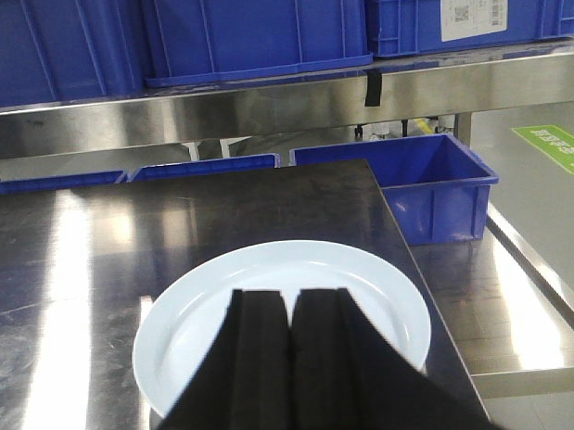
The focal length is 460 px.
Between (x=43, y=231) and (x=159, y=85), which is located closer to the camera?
(x=43, y=231)

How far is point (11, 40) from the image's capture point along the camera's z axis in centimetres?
57.7

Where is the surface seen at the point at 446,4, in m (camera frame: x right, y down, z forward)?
(0.235, -0.312, 0.673)

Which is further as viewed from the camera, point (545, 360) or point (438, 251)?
point (438, 251)

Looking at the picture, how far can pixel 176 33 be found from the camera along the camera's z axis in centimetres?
66.7

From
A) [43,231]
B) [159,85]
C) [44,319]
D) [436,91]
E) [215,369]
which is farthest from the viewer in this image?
[159,85]

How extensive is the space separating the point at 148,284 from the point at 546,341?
757mm

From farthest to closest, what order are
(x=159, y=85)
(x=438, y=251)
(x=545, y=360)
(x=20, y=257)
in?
(x=438, y=251) → (x=545, y=360) → (x=159, y=85) → (x=20, y=257)

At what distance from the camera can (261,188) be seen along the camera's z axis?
1.754 ft

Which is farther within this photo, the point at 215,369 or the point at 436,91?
the point at 436,91

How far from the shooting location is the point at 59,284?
39.8 centimetres

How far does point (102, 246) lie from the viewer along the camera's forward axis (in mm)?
452

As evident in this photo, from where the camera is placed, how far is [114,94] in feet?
2.023

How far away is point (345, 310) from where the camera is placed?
4.07 inches

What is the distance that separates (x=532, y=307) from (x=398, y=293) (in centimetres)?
74.7

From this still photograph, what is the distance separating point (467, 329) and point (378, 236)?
58.7 cm

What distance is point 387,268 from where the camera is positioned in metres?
0.336

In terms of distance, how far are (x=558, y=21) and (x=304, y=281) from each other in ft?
2.025

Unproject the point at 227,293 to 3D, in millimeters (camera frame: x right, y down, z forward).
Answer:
(-46, 61, 357)

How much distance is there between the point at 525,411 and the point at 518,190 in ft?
4.441

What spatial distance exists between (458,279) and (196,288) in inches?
32.90

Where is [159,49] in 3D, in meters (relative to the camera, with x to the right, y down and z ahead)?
(-0.189, -0.245, 0.674)

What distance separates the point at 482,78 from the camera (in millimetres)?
543
